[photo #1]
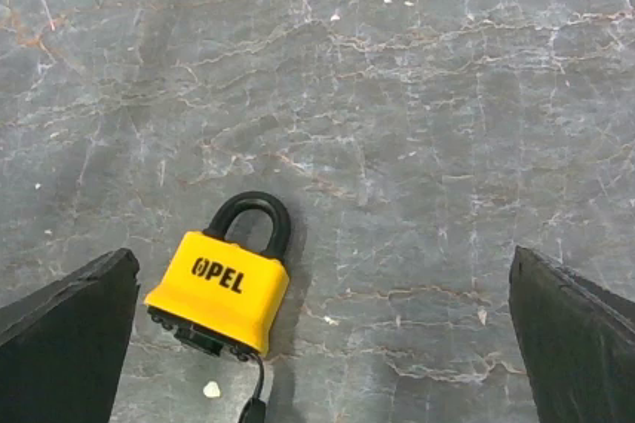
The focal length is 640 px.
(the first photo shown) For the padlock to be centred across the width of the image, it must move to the right.
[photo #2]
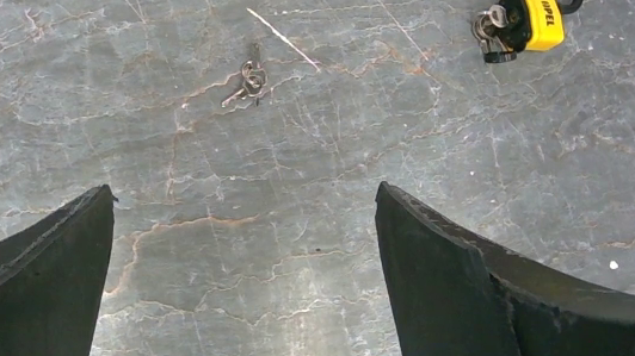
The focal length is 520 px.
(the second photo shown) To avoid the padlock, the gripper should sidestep left.
